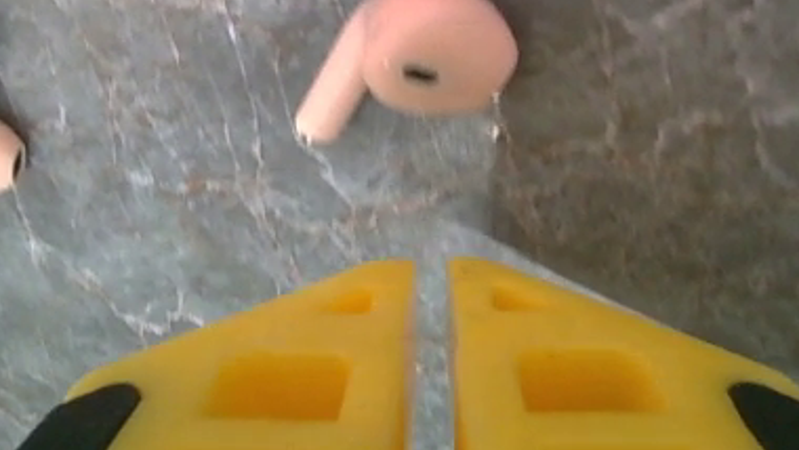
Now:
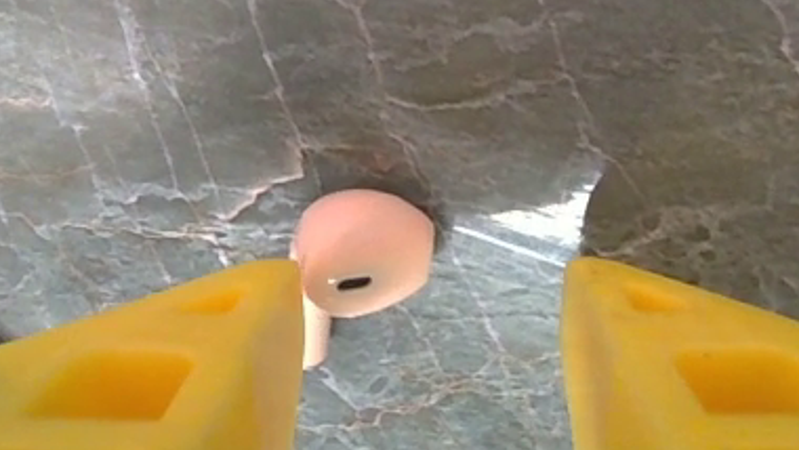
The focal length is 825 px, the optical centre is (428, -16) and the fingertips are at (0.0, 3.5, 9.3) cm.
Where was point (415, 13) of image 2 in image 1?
out of view
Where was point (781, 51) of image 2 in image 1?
out of view
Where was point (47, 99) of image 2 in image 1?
out of view
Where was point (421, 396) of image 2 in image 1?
[420, 193]
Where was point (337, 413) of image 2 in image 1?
[332, 209]
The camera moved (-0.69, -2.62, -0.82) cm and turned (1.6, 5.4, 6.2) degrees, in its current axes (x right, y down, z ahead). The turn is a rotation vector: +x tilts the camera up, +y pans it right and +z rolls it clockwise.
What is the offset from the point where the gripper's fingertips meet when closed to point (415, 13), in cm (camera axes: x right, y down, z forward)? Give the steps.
Match in image 1: out of view, so can't triangulate
Estimated depth: about 9.4 cm
Right of the camera = (x - centre x) * depth / focal length = (415 - 428) * 9.4 / 825 = -0.1 cm
Down from the camera = (y - centre y) * depth / focal length = (13 - (-16)) * 9.4 / 825 = 0.3 cm
From the fingertips = (right, down, depth) - fingertips = (-0.1, 0.3, 9.4) - (0.0, 3.5, 9.3) = (-0.1, -3.2, 0.1) cm
Is that point where the fingertips would close? no
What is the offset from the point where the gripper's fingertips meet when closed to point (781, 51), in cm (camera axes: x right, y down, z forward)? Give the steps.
Match in image 1: out of view, so can't triangulate
Estimated depth: about 8.1 cm
Right of the camera = (x - centre x) * depth / focal length = (781 - 428) * 8.1 / 825 = 3.5 cm
Down from the camera = (y - centre y) * depth / focal length = (51 - (-16)) * 8.1 / 825 = 0.7 cm
From the fingertips = (right, down, depth) - fingertips = (3.5, 0.7, 8.1) - (0.0, 3.5, 9.3) = (3.5, -2.8, -1.2) cm
Is that point where the fingertips would close? no
